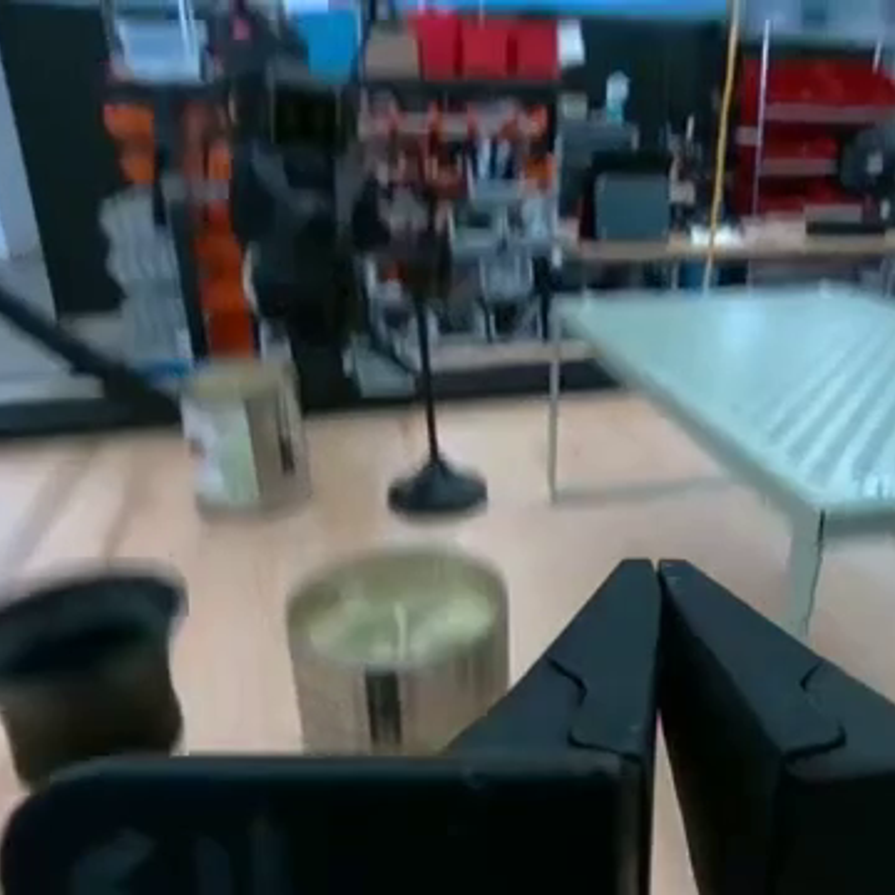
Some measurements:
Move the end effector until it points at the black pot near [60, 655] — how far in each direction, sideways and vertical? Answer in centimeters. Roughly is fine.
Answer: left: 9 cm / down: 2 cm
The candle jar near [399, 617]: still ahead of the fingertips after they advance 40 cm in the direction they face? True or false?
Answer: false
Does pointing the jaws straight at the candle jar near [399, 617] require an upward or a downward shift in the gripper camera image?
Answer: down
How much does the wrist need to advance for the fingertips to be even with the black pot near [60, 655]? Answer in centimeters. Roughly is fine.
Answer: 1 cm
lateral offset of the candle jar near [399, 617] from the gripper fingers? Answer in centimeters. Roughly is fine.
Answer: left: 7 cm
